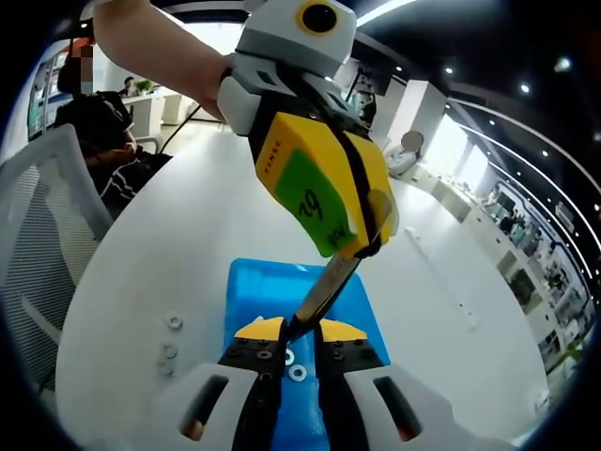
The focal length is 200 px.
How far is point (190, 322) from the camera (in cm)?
14.2
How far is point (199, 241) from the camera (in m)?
0.220
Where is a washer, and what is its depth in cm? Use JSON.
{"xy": [297, 371], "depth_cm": 13.7}
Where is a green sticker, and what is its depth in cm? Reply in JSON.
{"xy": [305, 192], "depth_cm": 5.6}
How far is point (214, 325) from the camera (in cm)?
15.0
